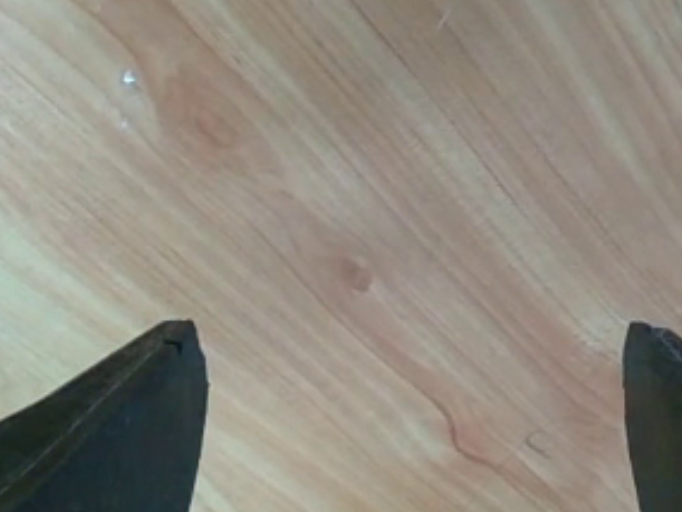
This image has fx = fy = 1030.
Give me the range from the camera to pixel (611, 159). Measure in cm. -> approx. 21.6 cm
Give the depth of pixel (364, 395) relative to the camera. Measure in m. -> approx. 0.239 m
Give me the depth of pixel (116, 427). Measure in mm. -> approx. 108 mm
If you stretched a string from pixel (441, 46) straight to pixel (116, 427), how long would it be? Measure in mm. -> approx. 114 mm
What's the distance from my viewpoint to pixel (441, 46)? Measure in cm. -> approx. 19.6 cm
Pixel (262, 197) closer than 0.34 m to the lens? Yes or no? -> yes
